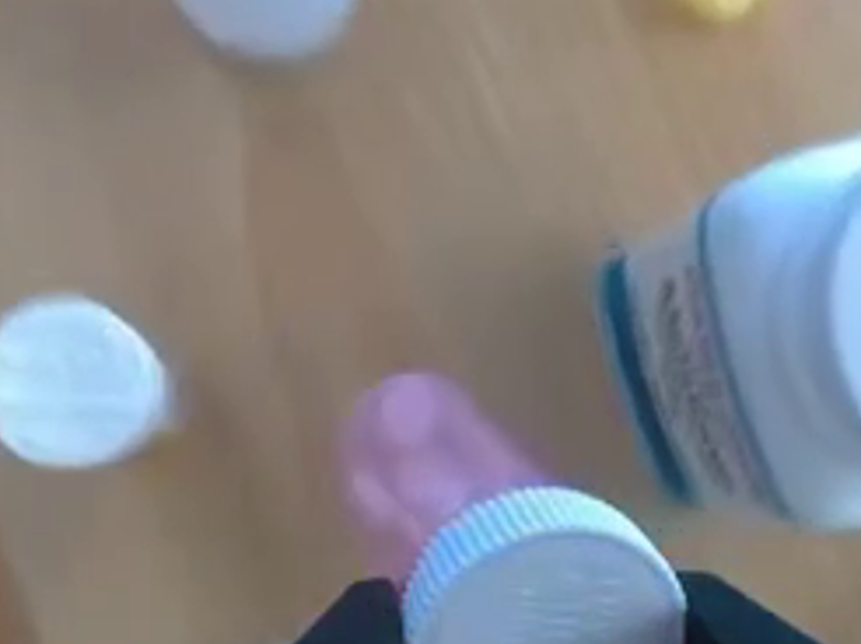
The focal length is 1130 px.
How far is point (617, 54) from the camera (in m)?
0.204
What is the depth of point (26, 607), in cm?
18.8
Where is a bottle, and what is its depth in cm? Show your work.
Position in the image: (537, 586)
Edge pixels: (404, 610), (649, 539)
Apparent span = sqrt((649 - 404)^2 + (610 - 539)^2) = 255 px
Real span ≈ 2.2 cm
Distance = focal length * real span / apparent span = 1130 * 2.2 / 255 = 9.7 cm
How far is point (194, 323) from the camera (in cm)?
19.2
